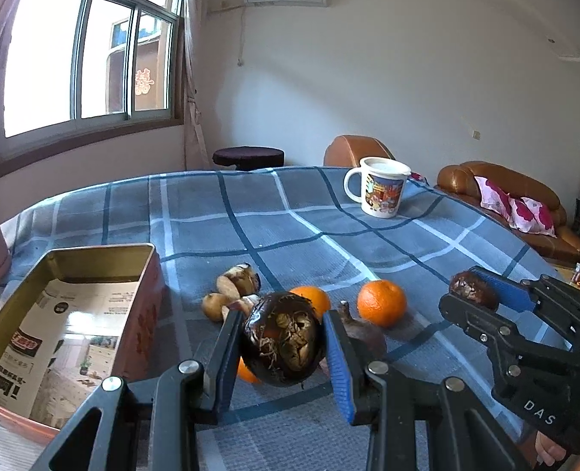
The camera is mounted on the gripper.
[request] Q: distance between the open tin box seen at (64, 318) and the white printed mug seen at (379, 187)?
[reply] 0.496 meters
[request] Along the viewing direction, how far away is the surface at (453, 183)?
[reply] 2.085 meters
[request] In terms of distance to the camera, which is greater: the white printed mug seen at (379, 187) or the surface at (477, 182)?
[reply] the surface at (477, 182)
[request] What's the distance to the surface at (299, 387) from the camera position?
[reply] 0.162 meters
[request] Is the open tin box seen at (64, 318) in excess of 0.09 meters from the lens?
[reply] yes
